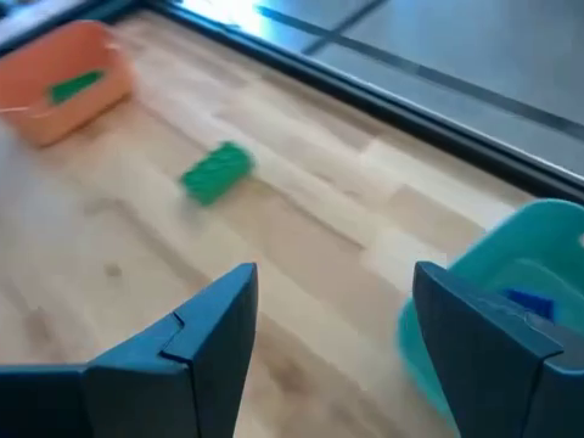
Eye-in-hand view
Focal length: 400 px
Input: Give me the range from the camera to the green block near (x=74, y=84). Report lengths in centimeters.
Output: 46.9 cm
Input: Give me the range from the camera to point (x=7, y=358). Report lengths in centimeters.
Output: 31.0 cm
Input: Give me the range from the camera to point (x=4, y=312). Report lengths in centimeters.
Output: 33.4 cm
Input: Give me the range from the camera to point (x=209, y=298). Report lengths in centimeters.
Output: 8.2 cm
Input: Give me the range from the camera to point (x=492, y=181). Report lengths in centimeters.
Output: 33.4 cm
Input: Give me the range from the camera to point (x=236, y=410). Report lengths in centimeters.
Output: 8.6 cm
